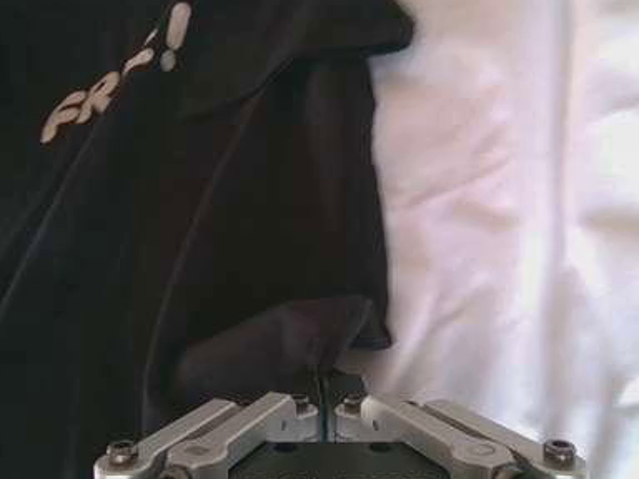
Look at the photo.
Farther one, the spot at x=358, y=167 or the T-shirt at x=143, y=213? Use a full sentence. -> Comparing the T-shirt at x=143, y=213 and the spot at x=358, y=167, the more distant object is the T-shirt at x=143, y=213.
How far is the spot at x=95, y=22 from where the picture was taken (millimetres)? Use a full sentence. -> The z-distance from the camera to the spot at x=95, y=22 is 548mm.
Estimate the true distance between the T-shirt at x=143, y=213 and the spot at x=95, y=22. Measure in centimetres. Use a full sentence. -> The 3D distance between the T-shirt at x=143, y=213 and the spot at x=95, y=22 comes to 24.4cm.
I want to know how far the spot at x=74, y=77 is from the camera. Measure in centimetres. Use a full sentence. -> Seen from the camera, the spot at x=74, y=77 lies at a depth of 52.1cm.
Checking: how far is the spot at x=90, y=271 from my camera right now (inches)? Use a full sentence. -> Looking through the camera, the spot at x=90, y=271 is about 15.1in away.
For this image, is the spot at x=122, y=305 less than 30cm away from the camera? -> nope
